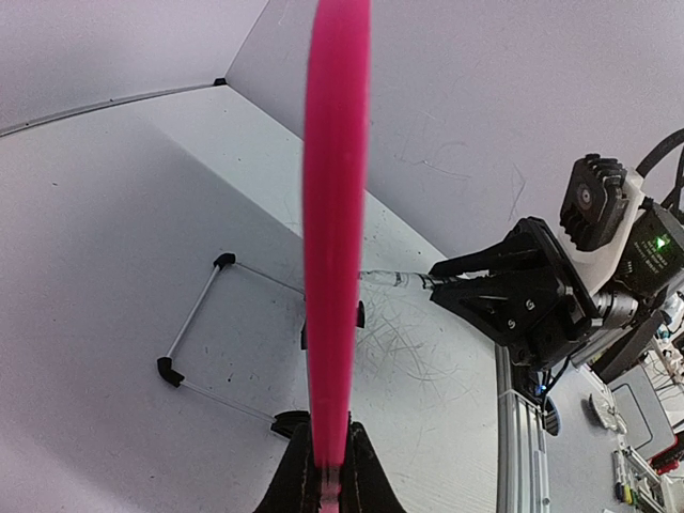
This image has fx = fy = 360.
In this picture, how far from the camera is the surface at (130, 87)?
~47.6 centimeters

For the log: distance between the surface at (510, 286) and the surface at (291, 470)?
~17.7 centimeters

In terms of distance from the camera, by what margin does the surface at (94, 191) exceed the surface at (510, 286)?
~11.8 centimeters

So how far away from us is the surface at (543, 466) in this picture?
~39.8 centimeters

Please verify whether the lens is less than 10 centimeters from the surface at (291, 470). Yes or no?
yes

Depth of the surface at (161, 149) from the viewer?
~42.8 centimeters

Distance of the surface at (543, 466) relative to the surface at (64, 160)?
~72.6 centimeters

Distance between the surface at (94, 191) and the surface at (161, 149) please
~13.3 centimeters

